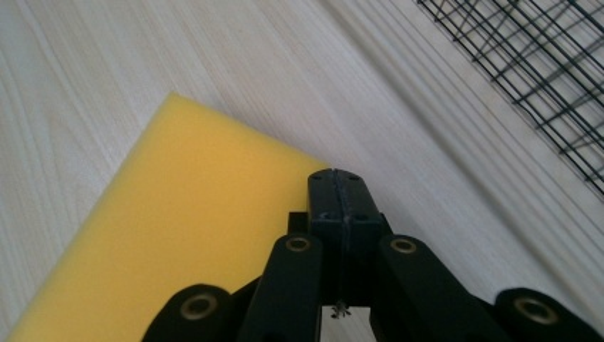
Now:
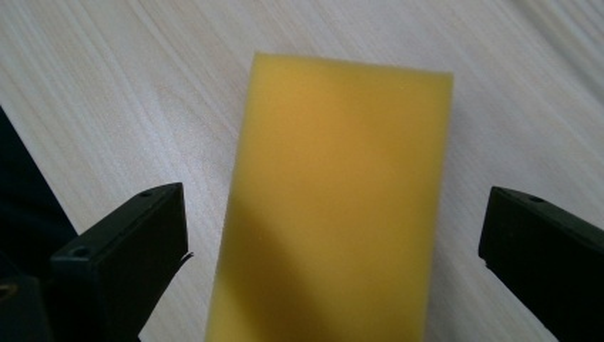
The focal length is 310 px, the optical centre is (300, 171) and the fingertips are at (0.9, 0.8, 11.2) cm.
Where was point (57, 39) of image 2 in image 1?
out of view
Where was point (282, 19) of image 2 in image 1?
[170, 65]
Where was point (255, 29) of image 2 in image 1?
[145, 72]
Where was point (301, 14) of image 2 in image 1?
[186, 62]
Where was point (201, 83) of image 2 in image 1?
[90, 118]
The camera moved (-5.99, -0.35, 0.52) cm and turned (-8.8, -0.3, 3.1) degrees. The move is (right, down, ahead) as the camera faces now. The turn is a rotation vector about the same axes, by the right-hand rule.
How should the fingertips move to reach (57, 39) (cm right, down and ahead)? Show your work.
Match in image 1: out of view, so can't triangulate
Estimated depth: about 15.2 cm
Right of the camera: about -12.0 cm
Down from the camera: about -6.6 cm
Offset = (right, down, depth) - fingertips = (-12.0, -6.6, 15.2) - (0.9, 0.8, 11.2) = (-12.9, -7.4, 4.0) cm
Between the fingers? no
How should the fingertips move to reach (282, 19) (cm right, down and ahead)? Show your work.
Match in image 1: (170, 65)
Lens distortion: small
Corrected for the turn = (170, 65) rotated by (8.8, 0.3, -3.1) degrees = (156, 17)
Disparity in x = 156 - 282 = -126 px
Pixels from centre = 156 - 300 = -144 px
Depth = (focal length * move right - pixels from centre * move ahead) / disparity = (310 * (-5.99) - (-144) * 0.52) / (-126) = (-1856.9 - (-74.88)) / (-126) = -1782.02 / (-126) = 14.1 cm
Right of the camera = (x - centre x) * depth / focal length = (282 - 300) * 14.1 / 310 = -0.8 cm
Down from the camera = (y - centre y) * depth / focal length = (19 - 171) * 14.1 / 310 = -6.9 cm
Offset = (right, down, depth) - fingertips = (-0.8, -6.9, 14.1) - (0.9, 0.8, 11.2) = (-1.7, -7.7, 2.9) cm
Between the fingers? no
